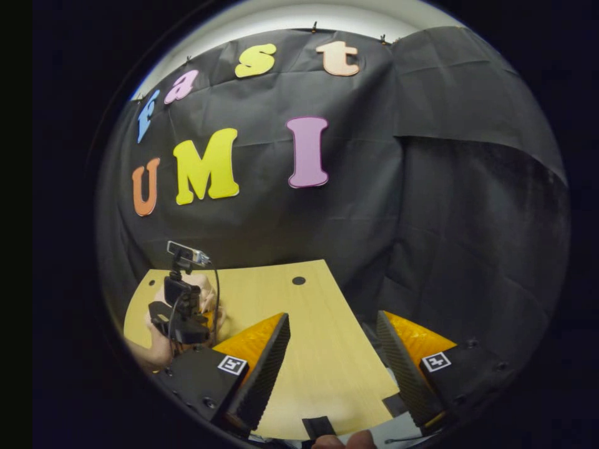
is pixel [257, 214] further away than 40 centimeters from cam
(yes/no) yes
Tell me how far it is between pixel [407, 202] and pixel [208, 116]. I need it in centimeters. 97.2 centimeters
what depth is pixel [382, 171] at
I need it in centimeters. 84.6 centimeters
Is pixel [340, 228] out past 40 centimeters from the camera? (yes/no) yes
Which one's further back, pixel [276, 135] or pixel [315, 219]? pixel [315, 219]
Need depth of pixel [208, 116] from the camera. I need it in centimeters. 69.0 centimeters
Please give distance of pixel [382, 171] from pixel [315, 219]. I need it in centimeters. 39.0 centimeters
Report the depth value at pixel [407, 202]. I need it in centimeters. 82.0 centimeters
